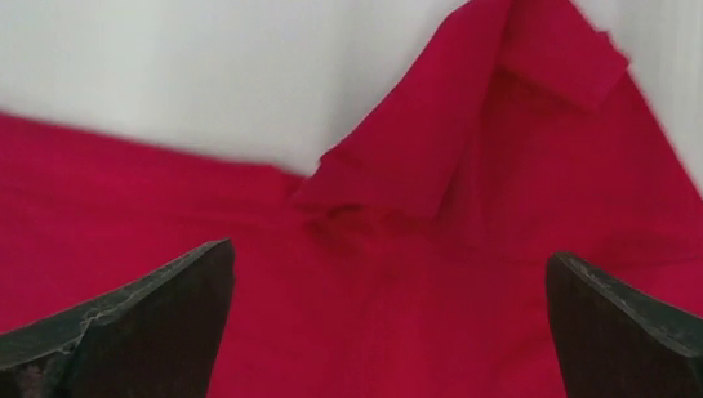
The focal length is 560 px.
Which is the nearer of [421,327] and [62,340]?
[62,340]

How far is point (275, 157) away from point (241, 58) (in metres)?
0.05

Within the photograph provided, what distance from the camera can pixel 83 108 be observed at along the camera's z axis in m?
0.28

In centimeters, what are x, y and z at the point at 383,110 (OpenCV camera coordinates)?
(1.5, -3.9, 24.6)

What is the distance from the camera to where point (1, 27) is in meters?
0.29

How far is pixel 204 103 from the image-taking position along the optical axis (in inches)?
10.76

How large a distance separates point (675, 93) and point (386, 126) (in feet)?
0.42

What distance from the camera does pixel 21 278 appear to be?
28.9cm

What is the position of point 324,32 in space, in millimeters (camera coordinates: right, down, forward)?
(-12, -78, 263)

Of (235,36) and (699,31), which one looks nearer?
(699,31)

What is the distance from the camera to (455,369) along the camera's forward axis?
0.806 feet

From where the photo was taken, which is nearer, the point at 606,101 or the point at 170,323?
the point at 170,323

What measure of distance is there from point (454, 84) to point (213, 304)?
14.4cm

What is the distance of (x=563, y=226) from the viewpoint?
0.24 meters

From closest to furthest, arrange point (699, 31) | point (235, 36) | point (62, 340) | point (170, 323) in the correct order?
point (62, 340) → point (170, 323) → point (699, 31) → point (235, 36)

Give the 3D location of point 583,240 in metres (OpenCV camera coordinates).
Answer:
(0.103, 0.018, 0.239)

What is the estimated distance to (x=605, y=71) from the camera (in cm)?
23.3

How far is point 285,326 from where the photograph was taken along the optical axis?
261mm

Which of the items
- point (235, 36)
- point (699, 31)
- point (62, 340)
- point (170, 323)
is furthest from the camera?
point (235, 36)

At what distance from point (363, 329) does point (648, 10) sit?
191 millimetres

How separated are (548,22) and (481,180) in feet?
0.24

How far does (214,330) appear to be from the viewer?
14.1 centimetres

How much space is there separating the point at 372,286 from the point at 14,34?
0.720 ft
